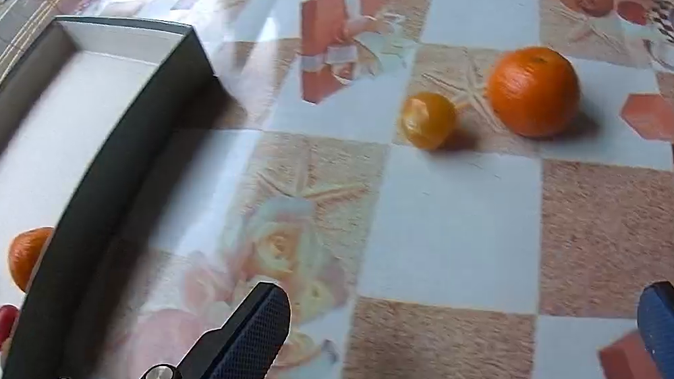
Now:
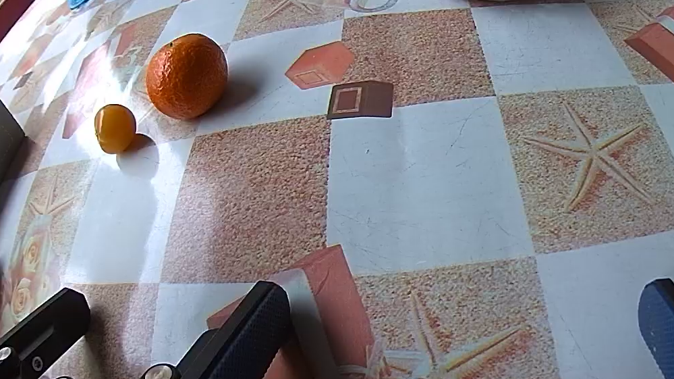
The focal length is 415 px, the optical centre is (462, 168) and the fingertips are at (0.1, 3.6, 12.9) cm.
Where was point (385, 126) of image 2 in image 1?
out of view
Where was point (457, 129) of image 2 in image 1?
out of view
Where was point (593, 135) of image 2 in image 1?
out of view
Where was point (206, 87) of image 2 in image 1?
[569, 112]
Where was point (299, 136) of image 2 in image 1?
[656, 187]
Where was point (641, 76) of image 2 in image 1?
out of view
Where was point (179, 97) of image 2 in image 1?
[539, 114]
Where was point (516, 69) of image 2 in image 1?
out of view
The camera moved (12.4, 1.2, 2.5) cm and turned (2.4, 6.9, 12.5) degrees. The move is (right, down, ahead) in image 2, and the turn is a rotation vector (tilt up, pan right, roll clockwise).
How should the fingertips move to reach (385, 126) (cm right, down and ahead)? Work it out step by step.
Match in image 1: out of view, so can't triangulate
Depth by eye ≈ 15.0 cm
Right of the camera = (x − centre x) × depth / focal length = (385 − 462) × 15.0 / 415 = -2.8 cm
Down from the camera = (y − centre y) × depth / focal length = (126 − 168) × 15.0 / 415 = -1.5 cm
From the fingertips = (right, down, depth) − fingertips = (-2.8, -1.5, 15.0) − (0.1, 3.6, 12.9) = (-2.9, -5.1, 2.1) cm
Between the fingers? no
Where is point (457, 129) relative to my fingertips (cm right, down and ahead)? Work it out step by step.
Match in image 1: out of view, so can't triangulate
Depth by eye ≈ 14.8 cm
Right of the camera = (x − centre x) × depth / focal length = (457 − 462) × 14.8 / 415 = -0.2 cm
Down from the camera = (y − centre y) × depth / focal length = (129 − 168) × 14.8 / 415 = -1.4 cm
From the fingertips = (right, down, depth) − fingertips = (-0.2, -1.4, 14.8) − (0.1, 3.6, 12.9) = (-0.3, -5.0, 1.9) cm
Between the fingers? no
